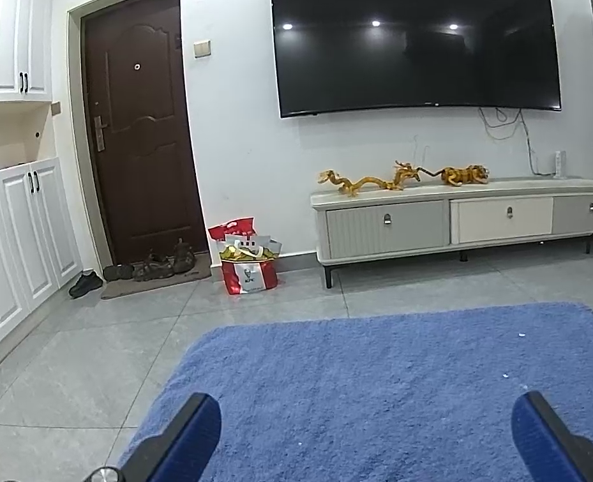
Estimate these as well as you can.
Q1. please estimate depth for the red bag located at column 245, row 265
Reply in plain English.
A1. Maybe 1.92 m.

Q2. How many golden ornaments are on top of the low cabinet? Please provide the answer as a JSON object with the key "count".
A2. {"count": 2}

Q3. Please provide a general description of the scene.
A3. The photograph shows a domestic interior with pale walls and a grey tiled floor partly covered by a blue rug. A low cabinet stands along the far wall, and a brown door is located to the left with footwear on the floor nearby. White cupboards line the left side, and the two jaws of a gripper are visible at the lower edge.

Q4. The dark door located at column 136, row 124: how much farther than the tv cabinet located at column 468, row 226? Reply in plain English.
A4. Around 0.76 m, I think.

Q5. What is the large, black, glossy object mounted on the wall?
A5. A television

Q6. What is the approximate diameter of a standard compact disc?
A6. A standard compact disc is approximately 12 centimetres in diameter.

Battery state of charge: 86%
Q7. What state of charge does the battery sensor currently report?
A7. 86%

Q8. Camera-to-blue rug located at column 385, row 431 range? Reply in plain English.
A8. About 0.33 m.

